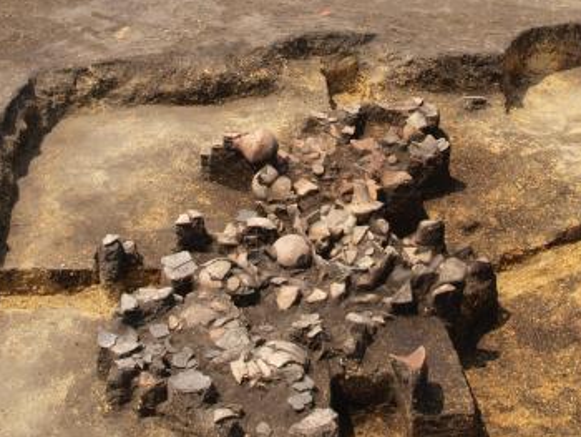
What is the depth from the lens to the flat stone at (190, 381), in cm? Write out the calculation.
Opposite edges: (167, 382), (212, 382)
Actual size parallel to the image plane: about 22.6 cm
Size in pixels = 212 - 167 = 45 px
Focal length: about 980 px
Depth = focal length * actual size / size in pixels = 980 * 22.6 / 45 = 492.2 cm
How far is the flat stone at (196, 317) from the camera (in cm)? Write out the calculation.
Opposite edges: (179, 317), (217, 313)
Actual size parallel to the image plane: about 21.0 cm
Size in pixels = sqrt((217 - 179)^2 + (317 - 313)^2) = 38 px
Depth = focal length * actual size / size in pixels = 980 * 21.0 / 38 = 541.6 cm
